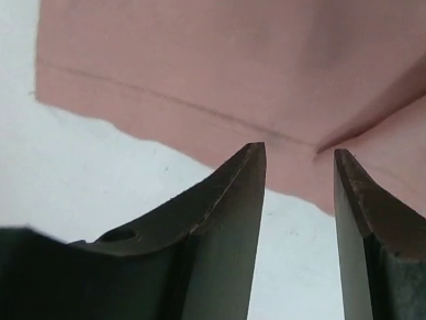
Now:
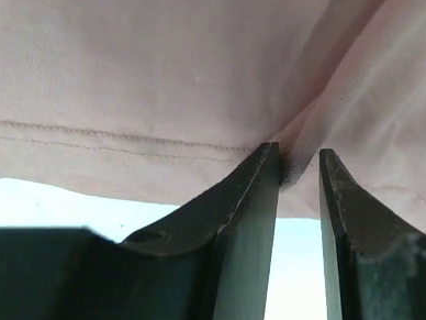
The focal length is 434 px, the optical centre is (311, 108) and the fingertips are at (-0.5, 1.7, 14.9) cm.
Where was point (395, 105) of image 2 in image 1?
out of view
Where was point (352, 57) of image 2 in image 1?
out of view
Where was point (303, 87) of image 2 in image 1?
[382, 112]
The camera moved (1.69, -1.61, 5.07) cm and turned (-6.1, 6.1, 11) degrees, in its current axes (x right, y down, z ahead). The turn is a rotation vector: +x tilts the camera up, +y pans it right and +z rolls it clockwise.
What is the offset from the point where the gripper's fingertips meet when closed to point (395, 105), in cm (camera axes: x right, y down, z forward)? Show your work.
Match in image 1: out of view, so can't triangulate
Depth by eye ≈ 14.6 cm
Right of the camera = (x - centre x) × depth / focal length = (395 - 311) × 14.6 / 434 = 2.8 cm
Down from the camera = (y - centre y) × depth / focal length = (105 - 108) × 14.6 / 434 = -0.1 cm
Offset = (right, down, depth) - fingertips = (2.8, -0.1, 14.6) - (-0.5, 1.7, 14.9) = (3.3, -1.8, -0.3) cm
Would closing now pinch that exact spot? maybe
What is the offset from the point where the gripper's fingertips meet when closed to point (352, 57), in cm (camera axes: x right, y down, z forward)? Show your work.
Match in image 1: out of view, so can't triangulate
Depth by eye ≈ 13.3 cm
Right of the camera = (x - centre x) × depth / focal length = (352 - 311) × 13.3 / 434 = 1.3 cm
Down from the camera = (y - centre y) × depth / focal length = (57 - 108) × 13.3 / 434 = -1.6 cm
Offset = (right, down, depth) - fingertips = (1.3, -1.6, 13.3) - (-0.5, 1.7, 14.9) = (1.8, -3.3, -1.6) cm
Would closing now pinch that exact spot? no
